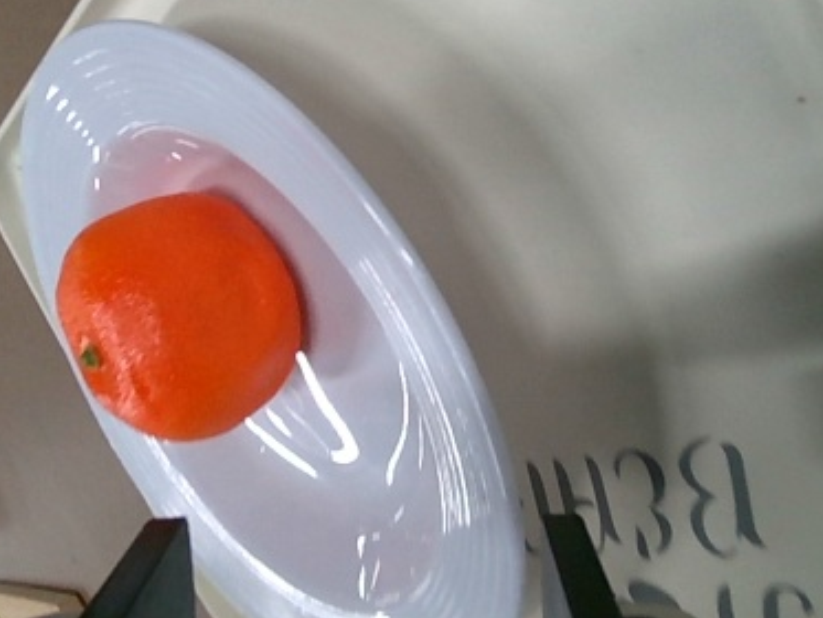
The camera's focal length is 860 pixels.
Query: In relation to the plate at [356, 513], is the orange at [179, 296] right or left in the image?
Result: left
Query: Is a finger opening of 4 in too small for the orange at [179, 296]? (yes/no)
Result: no
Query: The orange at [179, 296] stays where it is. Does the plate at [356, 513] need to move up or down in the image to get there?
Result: up
